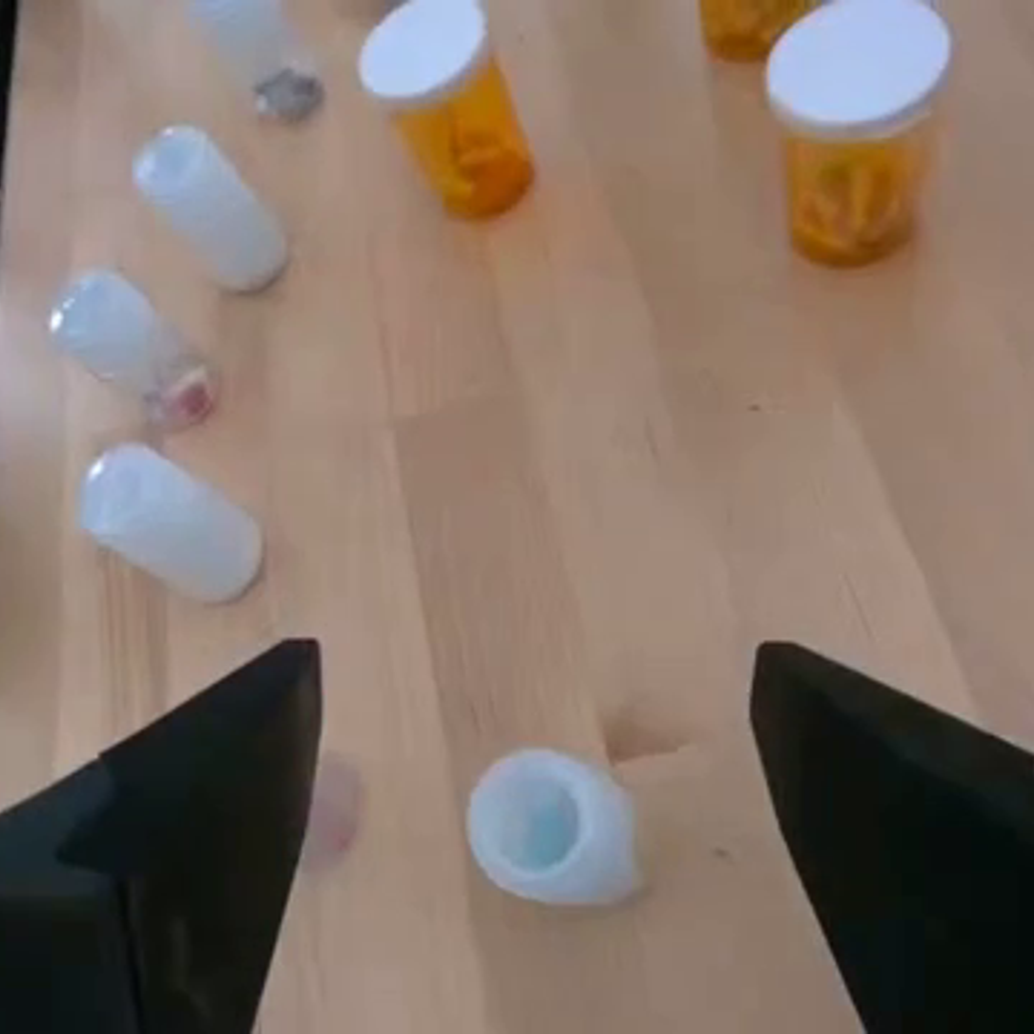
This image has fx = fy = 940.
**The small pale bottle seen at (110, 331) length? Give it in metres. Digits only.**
0.067

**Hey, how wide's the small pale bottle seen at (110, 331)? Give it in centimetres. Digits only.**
2.8

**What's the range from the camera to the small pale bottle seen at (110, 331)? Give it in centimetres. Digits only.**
31.7

